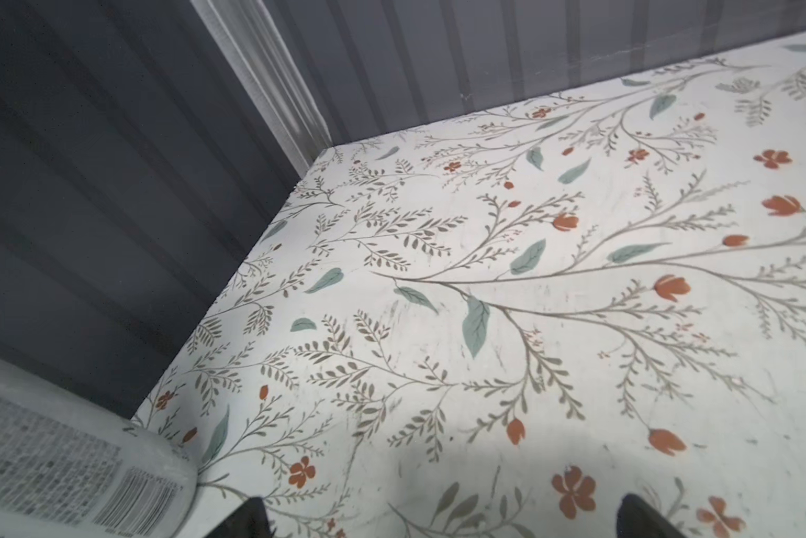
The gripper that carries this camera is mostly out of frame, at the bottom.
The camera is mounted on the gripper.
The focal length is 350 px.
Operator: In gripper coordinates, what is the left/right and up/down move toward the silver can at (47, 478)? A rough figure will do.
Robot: The alignment correction needed for the silver can at (47, 478) in the end effector's frame is 15cm left and 2cm down.
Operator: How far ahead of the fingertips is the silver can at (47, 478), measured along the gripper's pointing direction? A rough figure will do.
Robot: Projected onto the approach axis, the distance from the fingertips to the silver can at (47, 478) comes to 3cm.
